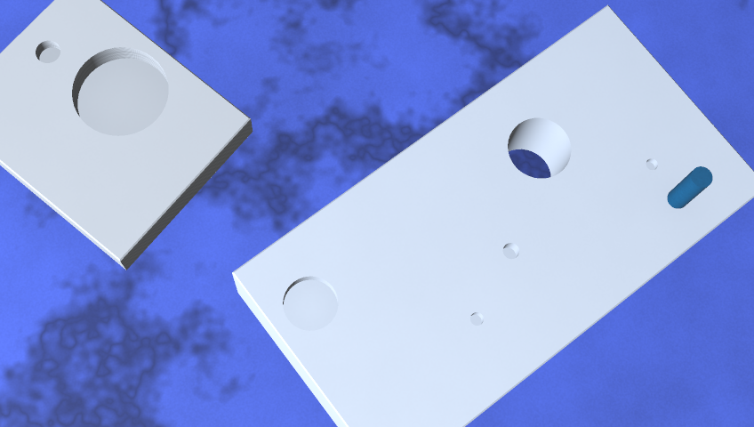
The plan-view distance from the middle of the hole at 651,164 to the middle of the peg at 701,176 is 1.5 centimetres.
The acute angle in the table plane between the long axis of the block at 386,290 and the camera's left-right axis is 38 degrees.
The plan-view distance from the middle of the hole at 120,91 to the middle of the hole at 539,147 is 15.0 centimetres.
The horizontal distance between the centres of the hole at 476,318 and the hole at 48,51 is 18.1 centimetres.
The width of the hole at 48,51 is 0.9 centimetres.
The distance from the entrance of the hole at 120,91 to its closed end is 1.0 centimetres.
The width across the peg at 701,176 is 0.7 centimetres.
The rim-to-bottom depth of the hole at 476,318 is 0.4 centimetres.
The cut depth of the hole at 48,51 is 0.6 centimetres.
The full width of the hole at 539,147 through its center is 2.2 centimetres.
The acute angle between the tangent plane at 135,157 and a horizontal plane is 0 degrees.
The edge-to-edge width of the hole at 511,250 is 0.6 centimetres.
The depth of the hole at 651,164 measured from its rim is 0.4 centimetres.
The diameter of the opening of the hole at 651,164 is 0.4 centimetres.
